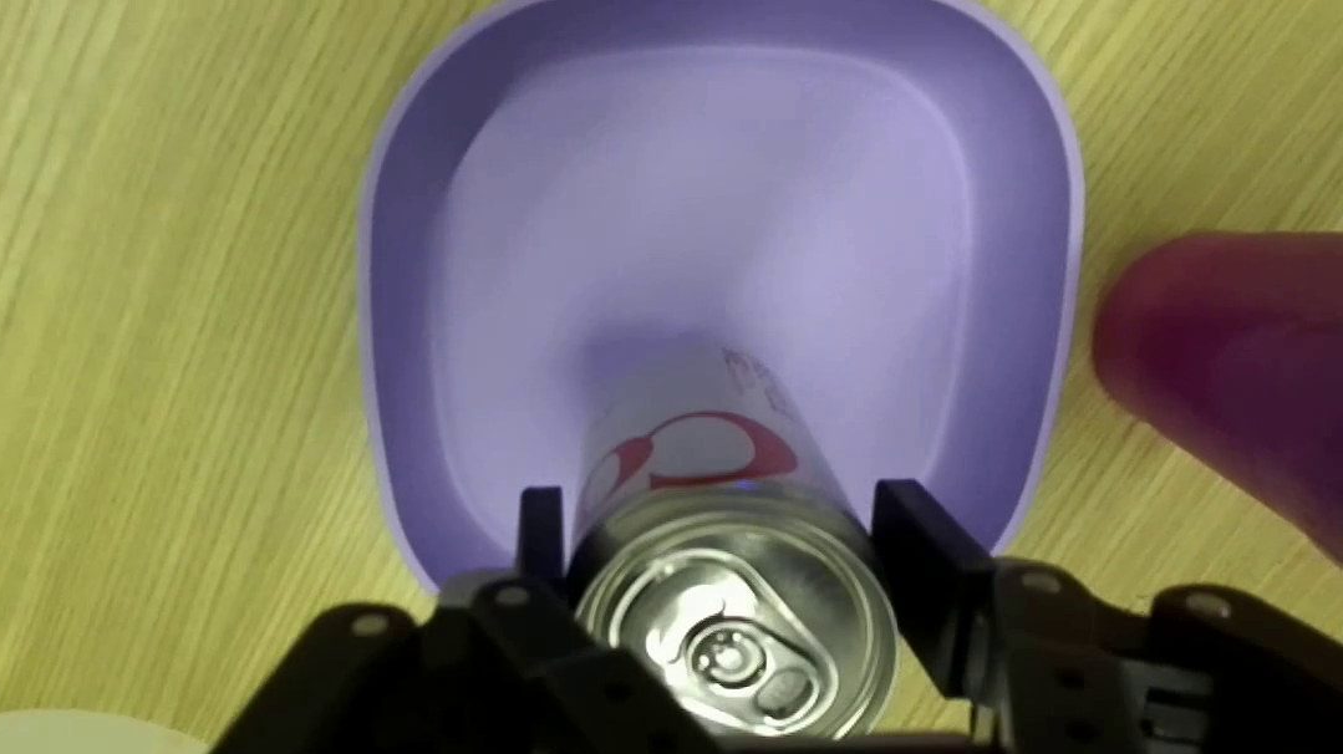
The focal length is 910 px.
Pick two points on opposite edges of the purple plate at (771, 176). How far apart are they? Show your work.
Physical span: about 17.6 cm
Edge pixels: (360, 301), (1076, 253)
Span in the image = sqrt((1076 - 360)^2 + (301 - 253)^2) = 718 px
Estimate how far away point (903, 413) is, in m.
0.272
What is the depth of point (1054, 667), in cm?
10.0
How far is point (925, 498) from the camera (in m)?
0.156
